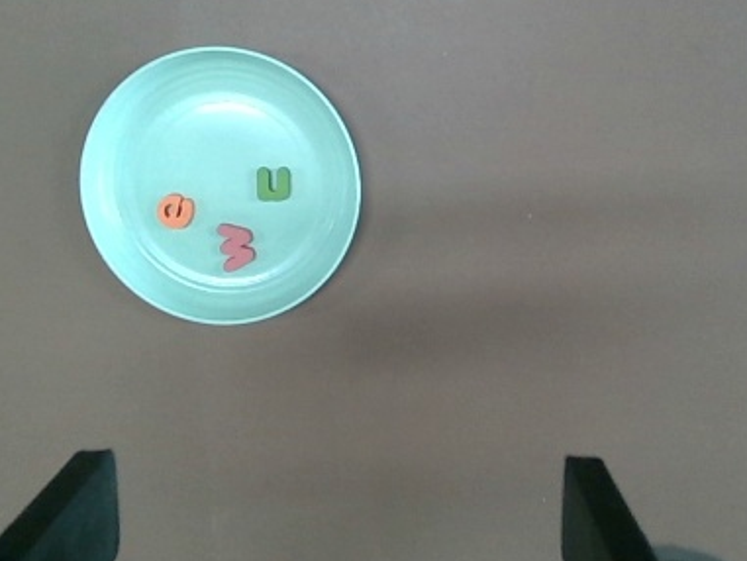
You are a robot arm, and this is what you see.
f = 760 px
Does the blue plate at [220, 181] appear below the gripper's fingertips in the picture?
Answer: no
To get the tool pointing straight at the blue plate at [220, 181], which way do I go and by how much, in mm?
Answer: left: 114 / up: 24
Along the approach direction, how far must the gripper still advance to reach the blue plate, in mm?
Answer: 398
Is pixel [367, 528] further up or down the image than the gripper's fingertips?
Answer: down
